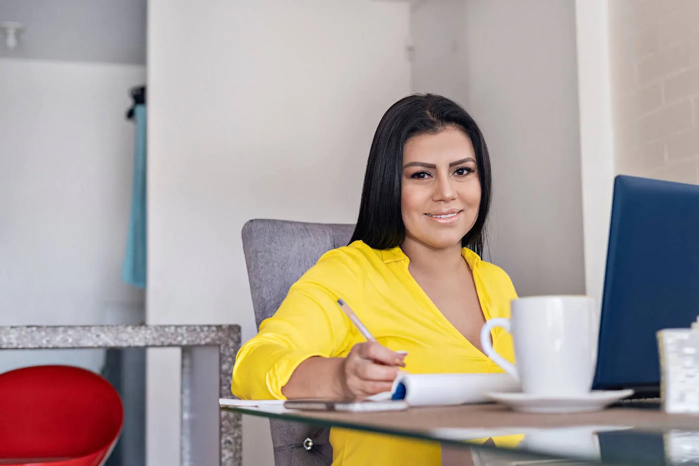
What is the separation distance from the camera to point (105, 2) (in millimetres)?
3725

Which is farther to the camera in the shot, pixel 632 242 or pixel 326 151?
pixel 326 151

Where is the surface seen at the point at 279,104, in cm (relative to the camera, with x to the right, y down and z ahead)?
(-32, -58, 340)

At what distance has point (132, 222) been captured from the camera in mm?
3781

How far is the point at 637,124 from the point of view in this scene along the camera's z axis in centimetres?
220

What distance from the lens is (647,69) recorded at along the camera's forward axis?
7.09 feet

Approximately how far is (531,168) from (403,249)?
1.26m

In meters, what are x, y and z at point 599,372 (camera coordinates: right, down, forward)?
(0.27, 0.15, 0.82)

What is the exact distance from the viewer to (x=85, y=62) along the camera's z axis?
4.62 metres

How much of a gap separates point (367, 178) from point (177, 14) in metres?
2.11

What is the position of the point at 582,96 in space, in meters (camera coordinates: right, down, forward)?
(0.72, -0.42, 2.35)

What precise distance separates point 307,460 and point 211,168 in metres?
1.97

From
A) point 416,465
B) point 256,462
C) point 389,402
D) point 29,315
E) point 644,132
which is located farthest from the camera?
point 29,315

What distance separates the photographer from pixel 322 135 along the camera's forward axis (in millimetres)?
3432

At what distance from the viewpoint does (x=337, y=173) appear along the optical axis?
3.43m

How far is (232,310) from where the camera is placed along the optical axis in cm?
319

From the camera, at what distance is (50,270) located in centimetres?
448

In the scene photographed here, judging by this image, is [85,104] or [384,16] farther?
[85,104]

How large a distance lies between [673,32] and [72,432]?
6.25 ft

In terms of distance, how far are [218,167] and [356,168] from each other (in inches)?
24.8

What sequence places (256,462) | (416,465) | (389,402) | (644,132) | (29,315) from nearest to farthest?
(389,402)
(416,465)
(644,132)
(256,462)
(29,315)

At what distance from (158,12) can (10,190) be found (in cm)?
180
